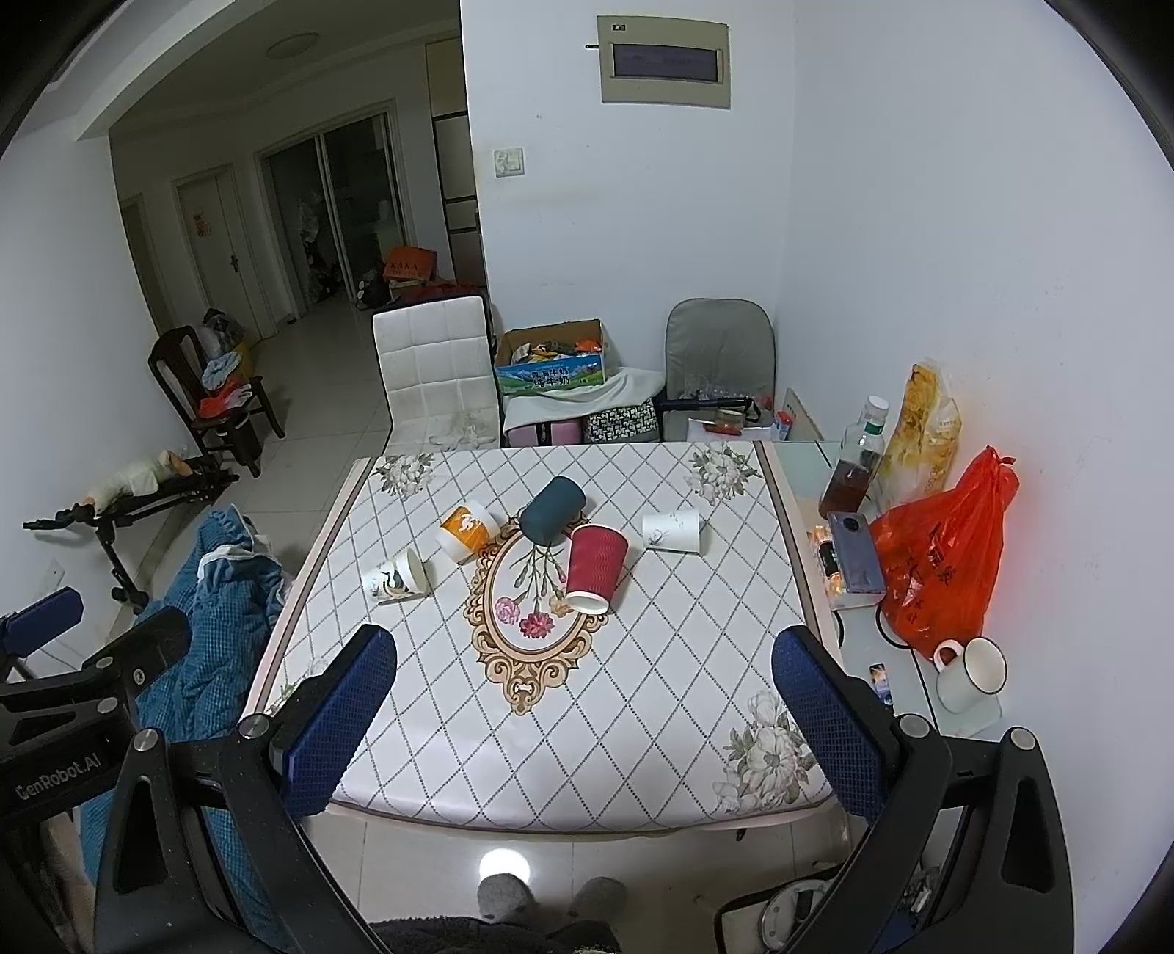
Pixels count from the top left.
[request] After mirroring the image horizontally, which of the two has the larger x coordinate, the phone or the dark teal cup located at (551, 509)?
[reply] The dark teal cup
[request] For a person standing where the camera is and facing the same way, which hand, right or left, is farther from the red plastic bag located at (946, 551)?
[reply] Left
